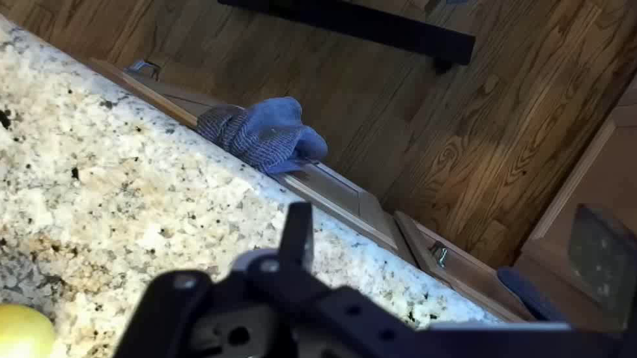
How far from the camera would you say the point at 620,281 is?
0.13 m

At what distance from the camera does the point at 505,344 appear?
0.09 m

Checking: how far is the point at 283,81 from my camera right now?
1.39 m

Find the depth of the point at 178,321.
0.10 m

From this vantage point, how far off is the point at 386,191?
1.40 m

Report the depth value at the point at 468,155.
1.37 m

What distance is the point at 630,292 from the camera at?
0.12 m

